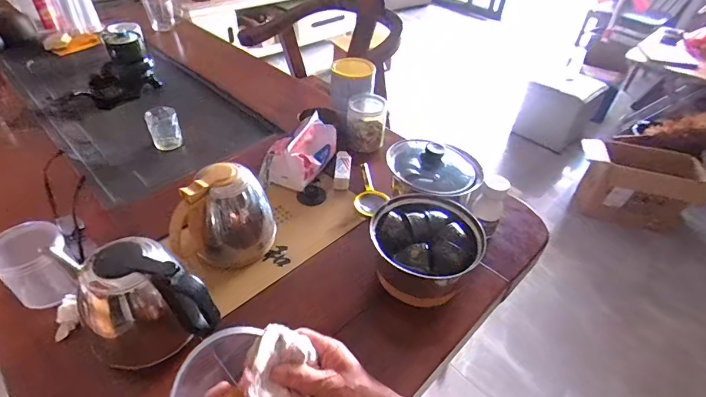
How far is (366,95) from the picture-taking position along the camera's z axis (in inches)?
34.24

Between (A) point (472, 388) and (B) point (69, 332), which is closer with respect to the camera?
(B) point (69, 332)

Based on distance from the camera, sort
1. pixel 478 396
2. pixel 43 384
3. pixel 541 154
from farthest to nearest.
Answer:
1. pixel 541 154
2. pixel 478 396
3. pixel 43 384

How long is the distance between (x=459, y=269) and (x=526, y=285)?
109.8 cm

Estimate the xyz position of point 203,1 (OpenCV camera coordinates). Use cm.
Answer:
(-91.1, -120.5, 238.9)

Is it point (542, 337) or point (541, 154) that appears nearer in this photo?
point (542, 337)

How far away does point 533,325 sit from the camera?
1371mm

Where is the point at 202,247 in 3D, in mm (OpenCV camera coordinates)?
(-229, 75, 597)

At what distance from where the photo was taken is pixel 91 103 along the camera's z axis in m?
1.001

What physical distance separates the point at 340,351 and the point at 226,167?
310mm

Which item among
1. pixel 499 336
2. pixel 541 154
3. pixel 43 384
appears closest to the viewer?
pixel 43 384

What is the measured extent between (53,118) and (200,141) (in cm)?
33.1

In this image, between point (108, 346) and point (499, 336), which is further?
point (499, 336)

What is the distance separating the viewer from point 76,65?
1.200 metres

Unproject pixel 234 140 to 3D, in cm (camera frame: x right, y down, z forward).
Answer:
(-29.4, -14.5, 97.2)

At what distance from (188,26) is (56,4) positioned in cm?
40.1

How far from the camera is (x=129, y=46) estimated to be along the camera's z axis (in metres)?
0.976

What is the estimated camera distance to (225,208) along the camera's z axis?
57.9 cm

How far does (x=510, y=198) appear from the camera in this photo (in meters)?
0.776

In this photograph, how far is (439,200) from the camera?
0.620 m

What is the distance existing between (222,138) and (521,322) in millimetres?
1154

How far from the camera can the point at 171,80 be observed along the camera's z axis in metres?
1.099

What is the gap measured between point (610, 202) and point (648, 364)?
812 mm
